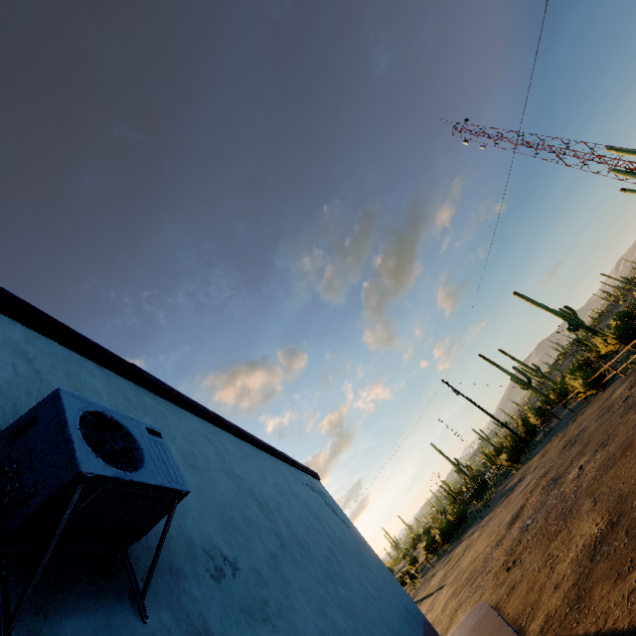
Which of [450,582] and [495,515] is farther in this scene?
[495,515]

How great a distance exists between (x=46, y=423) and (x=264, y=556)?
8.45ft

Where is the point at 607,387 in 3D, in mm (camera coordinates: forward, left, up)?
(17812, -16226, -3869)

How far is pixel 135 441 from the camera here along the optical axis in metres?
1.84

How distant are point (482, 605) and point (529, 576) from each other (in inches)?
81.2

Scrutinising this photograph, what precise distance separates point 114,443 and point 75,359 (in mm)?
1779

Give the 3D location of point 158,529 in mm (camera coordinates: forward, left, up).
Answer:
(2143, 1075, -1423)

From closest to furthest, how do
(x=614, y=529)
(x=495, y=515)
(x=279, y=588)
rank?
(x=279, y=588) → (x=614, y=529) → (x=495, y=515)

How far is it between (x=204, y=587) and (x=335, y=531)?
5.30 meters

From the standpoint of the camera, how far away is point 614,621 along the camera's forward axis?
3.46m

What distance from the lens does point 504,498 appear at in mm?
19156

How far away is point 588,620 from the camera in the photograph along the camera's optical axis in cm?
388

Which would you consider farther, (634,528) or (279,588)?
(634,528)

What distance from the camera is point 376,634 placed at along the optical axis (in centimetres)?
405

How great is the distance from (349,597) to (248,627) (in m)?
2.80

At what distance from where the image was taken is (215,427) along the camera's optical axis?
4977mm

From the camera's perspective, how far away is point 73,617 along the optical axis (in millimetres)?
1310

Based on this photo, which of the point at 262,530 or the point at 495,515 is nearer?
the point at 262,530

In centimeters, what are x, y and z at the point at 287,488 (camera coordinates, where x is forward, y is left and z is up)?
(592, 56, -317)

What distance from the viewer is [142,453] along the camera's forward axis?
1.80 m

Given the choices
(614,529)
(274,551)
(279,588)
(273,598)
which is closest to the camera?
(273,598)

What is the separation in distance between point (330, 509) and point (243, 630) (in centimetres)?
649

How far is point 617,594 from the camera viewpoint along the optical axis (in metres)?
3.74
